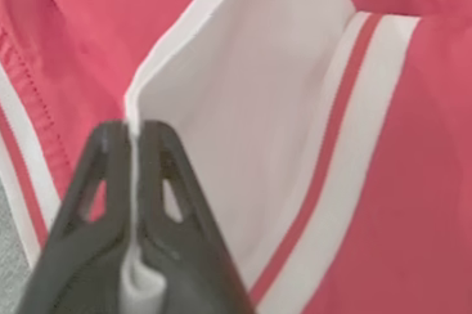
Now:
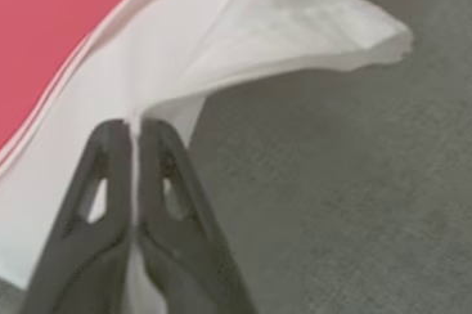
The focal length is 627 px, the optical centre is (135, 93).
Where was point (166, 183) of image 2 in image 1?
on the gripper
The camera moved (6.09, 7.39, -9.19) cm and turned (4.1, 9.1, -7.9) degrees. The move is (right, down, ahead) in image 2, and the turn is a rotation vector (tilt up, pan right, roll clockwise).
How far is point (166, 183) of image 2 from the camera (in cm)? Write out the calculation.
In image 1: it moves with the camera, so can't triangulate
Depth ≈ 9.2 cm
